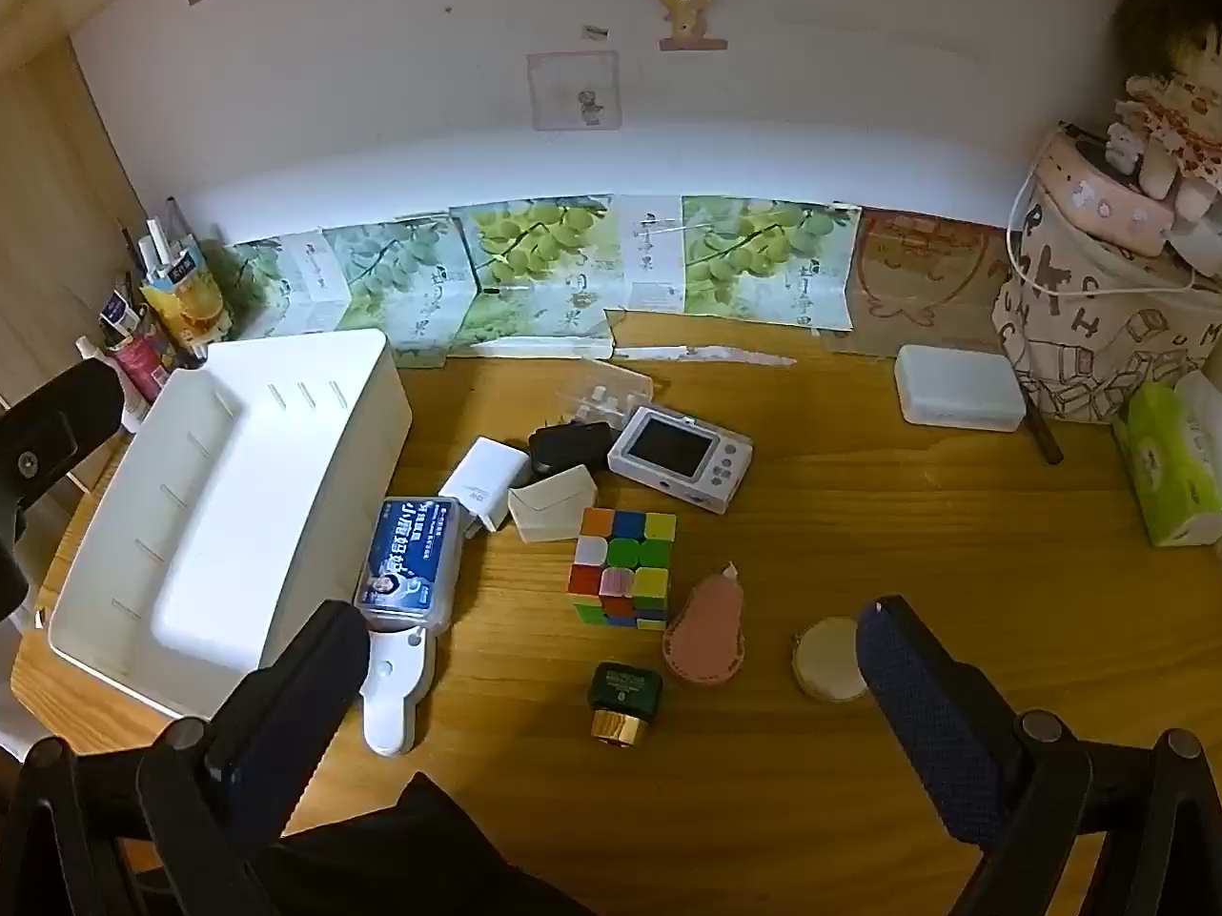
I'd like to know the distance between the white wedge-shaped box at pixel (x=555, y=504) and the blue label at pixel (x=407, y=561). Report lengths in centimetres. 10.5 cm
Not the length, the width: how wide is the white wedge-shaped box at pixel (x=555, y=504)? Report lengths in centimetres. 5.7 cm
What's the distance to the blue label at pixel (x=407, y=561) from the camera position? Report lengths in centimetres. 35.5 cm
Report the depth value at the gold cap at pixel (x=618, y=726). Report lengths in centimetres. 28.6 cm
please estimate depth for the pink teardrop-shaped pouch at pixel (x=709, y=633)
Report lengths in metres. 0.330 m
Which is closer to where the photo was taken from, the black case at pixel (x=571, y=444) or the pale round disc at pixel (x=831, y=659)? the pale round disc
